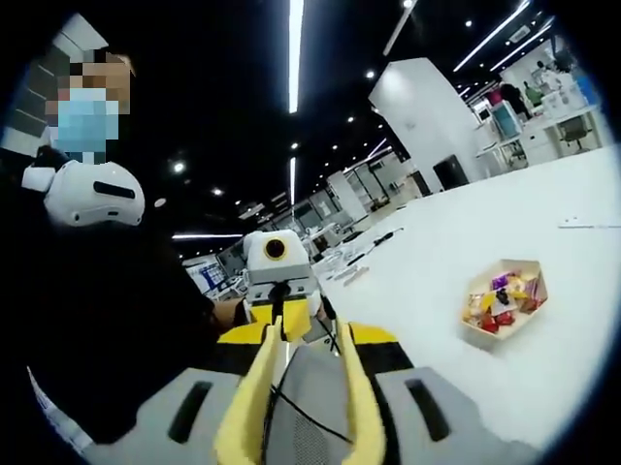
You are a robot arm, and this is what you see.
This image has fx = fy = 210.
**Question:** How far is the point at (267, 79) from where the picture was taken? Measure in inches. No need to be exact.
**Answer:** The depth is 76 in.

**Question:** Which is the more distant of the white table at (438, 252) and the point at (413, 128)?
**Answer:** The point at (413, 128) is deeper.

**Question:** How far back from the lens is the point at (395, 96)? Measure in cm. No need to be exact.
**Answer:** Close to 241 cm.

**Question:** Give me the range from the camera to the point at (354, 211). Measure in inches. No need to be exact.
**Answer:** Estimated at 221 in.

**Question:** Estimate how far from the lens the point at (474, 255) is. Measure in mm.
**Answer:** Roughly 439 mm from the viewpoint.

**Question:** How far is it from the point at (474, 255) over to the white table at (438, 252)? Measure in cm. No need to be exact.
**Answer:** That's roughly 18 cm.

